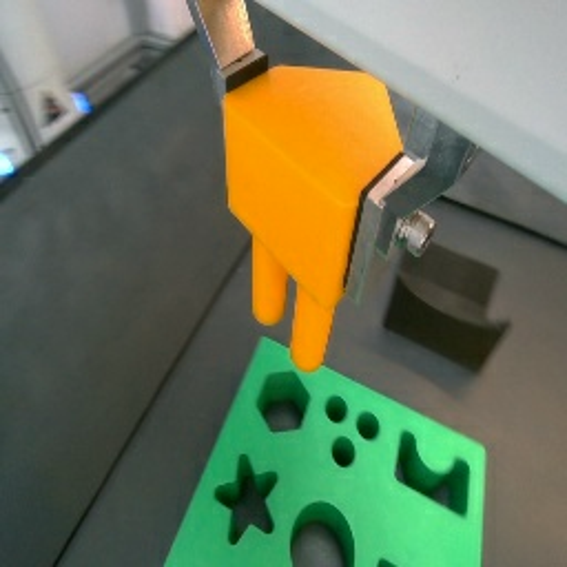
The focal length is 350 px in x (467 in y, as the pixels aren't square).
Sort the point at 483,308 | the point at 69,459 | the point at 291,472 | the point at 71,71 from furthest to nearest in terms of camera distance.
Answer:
the point at 71,71
the point at 483,308
the point at 69,459
the point at 291,472

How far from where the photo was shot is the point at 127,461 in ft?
1.190

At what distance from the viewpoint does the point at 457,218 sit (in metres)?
0.543

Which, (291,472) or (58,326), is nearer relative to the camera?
(291,472)

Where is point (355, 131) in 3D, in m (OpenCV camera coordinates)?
(0.030, -0.044, 0.133)

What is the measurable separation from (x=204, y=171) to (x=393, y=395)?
0.321 meters

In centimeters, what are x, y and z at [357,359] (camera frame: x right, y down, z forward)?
(9.8, 6.7, 42.1)

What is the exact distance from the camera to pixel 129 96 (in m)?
0.414

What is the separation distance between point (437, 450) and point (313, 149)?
0.277 metres

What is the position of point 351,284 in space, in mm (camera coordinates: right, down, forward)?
(28, 0, 133)

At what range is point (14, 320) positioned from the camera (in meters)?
0.311

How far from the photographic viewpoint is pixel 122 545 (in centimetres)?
32.4

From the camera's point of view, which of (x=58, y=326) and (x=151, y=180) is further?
(x=151, y=180)

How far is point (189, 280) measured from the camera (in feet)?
1.439

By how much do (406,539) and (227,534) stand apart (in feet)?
0.483

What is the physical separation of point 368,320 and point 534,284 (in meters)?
0.243

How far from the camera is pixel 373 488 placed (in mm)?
301

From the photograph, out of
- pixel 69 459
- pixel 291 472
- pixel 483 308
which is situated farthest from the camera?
pixel 483 308

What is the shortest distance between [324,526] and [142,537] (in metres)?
0.173

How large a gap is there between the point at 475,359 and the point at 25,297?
47.6cm

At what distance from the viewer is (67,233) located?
0.350 meters

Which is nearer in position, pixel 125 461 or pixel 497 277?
pixel 125 461

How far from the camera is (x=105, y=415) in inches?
14.01
